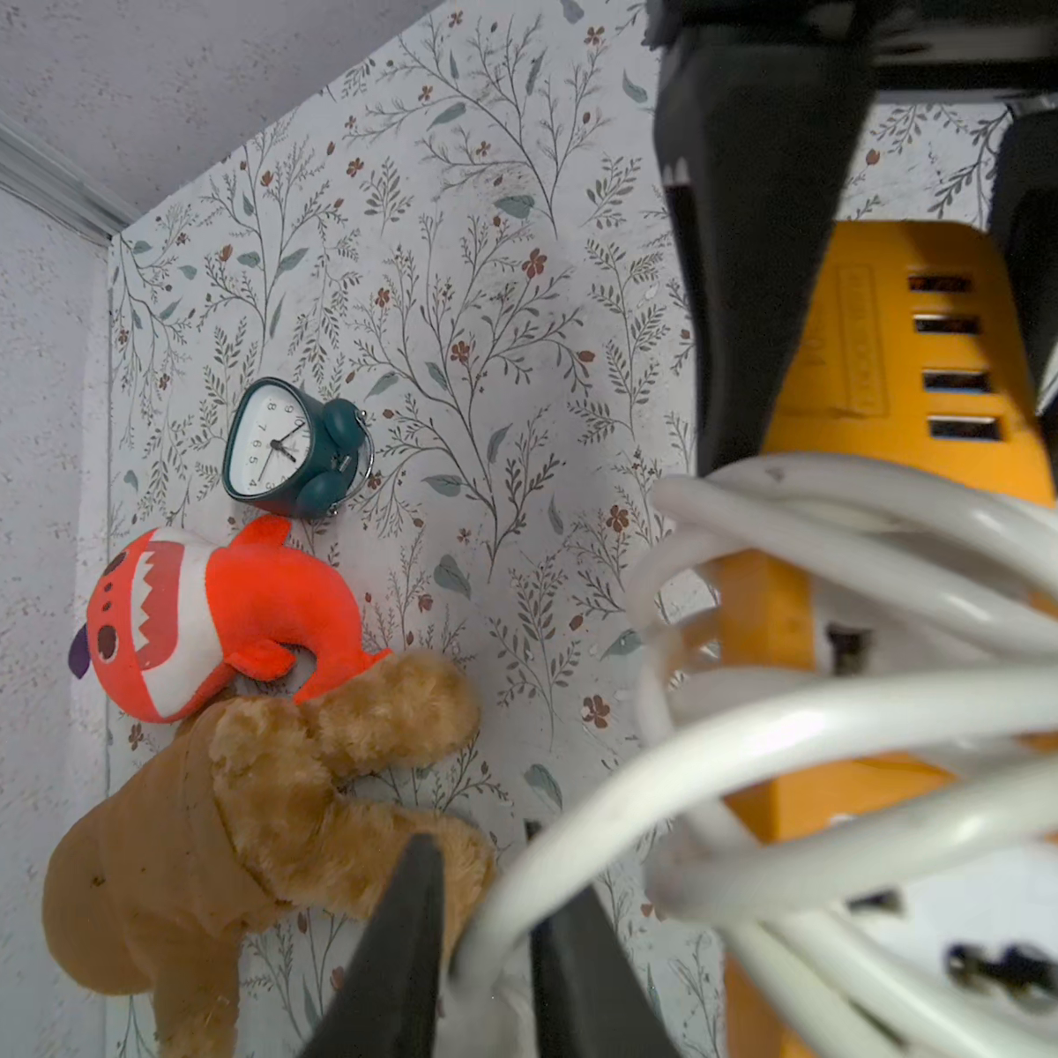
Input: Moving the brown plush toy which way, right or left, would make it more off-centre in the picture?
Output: Left
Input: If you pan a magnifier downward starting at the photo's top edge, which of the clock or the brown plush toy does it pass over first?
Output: The clock
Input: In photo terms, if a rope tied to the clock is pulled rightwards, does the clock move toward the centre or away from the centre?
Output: Toward the centre
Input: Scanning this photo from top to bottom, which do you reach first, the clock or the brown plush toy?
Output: The clock
